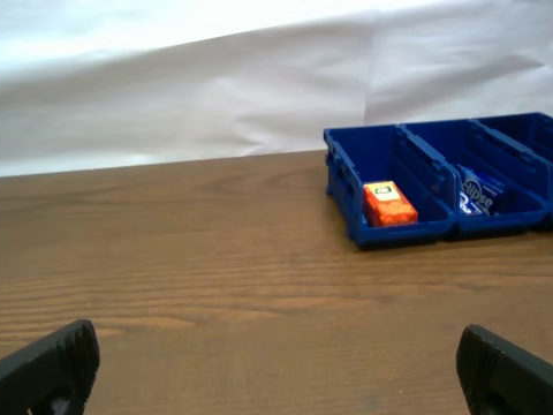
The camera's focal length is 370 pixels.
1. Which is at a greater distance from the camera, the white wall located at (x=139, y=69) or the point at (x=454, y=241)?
the white wall located at (x=139, y=69)
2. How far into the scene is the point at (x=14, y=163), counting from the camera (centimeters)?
58.4 cm
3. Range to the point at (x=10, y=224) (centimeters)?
47.2 cm
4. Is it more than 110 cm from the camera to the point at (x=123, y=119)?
nope
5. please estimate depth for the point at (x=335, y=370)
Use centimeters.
27.8 cm
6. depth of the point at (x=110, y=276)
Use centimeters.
38.0 cm
